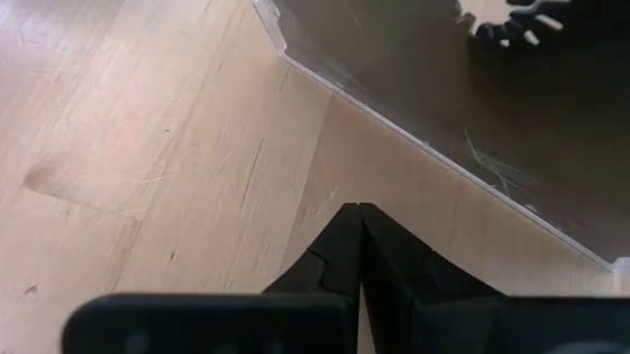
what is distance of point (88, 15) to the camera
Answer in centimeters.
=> It's 14.4 centimeters away.
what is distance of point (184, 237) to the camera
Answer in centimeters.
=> It's 11.0 centimeters away.
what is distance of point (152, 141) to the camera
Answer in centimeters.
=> It's 12.2 centimeters away.
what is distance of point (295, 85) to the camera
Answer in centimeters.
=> It's 12.5 centimeters away.
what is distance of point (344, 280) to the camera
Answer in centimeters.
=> It's 6.4 centimeters away.
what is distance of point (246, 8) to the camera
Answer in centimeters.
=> It's 13.9 centimeters away.
